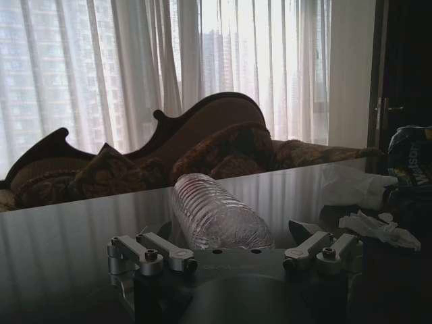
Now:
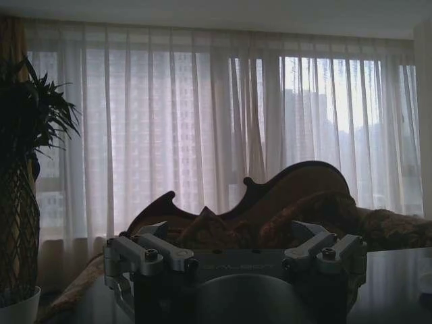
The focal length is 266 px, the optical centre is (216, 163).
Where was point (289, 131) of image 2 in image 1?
[207, 62]
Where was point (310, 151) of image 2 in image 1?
[229, 83]
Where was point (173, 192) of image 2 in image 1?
[65, 129]
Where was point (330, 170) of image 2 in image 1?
[247, 102]
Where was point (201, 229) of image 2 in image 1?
[100, 169]
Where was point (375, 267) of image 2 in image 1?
[276, 184]
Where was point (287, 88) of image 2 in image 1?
[204, 10]
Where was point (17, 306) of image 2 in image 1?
out of view
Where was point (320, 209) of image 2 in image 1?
[235, 141]
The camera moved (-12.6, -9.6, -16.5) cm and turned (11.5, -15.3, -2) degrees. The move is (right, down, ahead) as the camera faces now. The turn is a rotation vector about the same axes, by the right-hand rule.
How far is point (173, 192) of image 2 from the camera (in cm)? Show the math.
Match in image 1: (65, 129)
Lens distortion: small
With the camera's turn undone = (65, 129) rotated by (-11.5, 15.3, 2) degrees = (149, 180)
Parallax in x = 149 - 173 = -24 px
Pixels from centre = 149 - 216 = -67 px
Depth = (focal length * move right - pixels from centre * move ahead) / parallax = (266 * (-12.6) - (-67) * (-16.5)) / (-24) = (-3351.6 - 1105.5) / (-24) = -4457.1 / (-24) = 185.7 cm
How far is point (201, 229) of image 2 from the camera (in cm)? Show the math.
Match in image 1: (100, 169)
Lens distortion: small
With the camera's turn undone = (100, 169) rotated by (-11.5, 15.3, 2) degrees = (175, 218)
Parallax in x = 175 - 201 = -26 px
Pixels from centre = 175 - 216 = -41 px
Depth = (focal length * move right - pixels from centre * move ahead) / parallax = (266 * (-12.6) - (-41) * (-16.5)) / (-26) = (-3351.6 - 676.5) / (-26) = -4028.1 / (-26) = 154.9 cm
